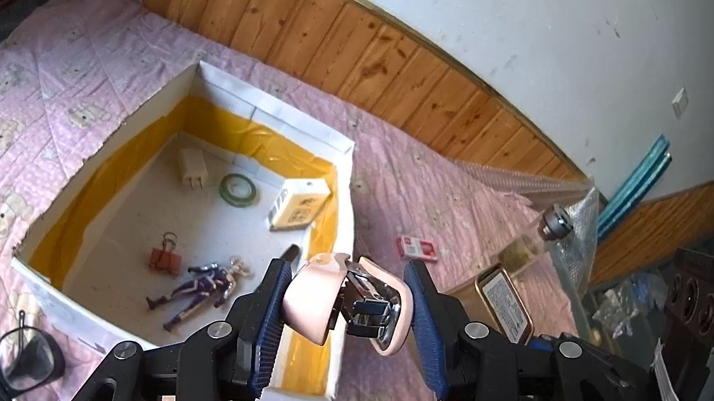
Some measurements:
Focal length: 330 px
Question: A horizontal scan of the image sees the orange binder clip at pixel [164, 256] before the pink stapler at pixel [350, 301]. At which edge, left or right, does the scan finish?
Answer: right

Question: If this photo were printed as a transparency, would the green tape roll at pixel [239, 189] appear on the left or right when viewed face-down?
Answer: right

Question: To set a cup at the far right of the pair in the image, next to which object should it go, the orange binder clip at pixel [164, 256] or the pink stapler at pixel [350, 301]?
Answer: the pink stapler

